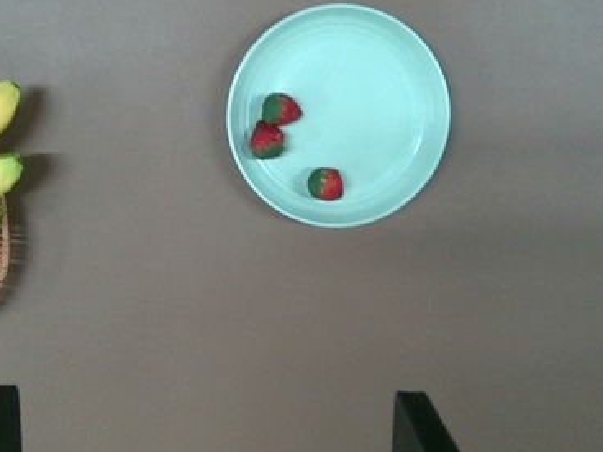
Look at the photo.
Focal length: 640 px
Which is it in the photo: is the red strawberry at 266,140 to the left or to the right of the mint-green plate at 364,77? left
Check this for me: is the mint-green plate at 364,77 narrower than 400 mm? Yes.
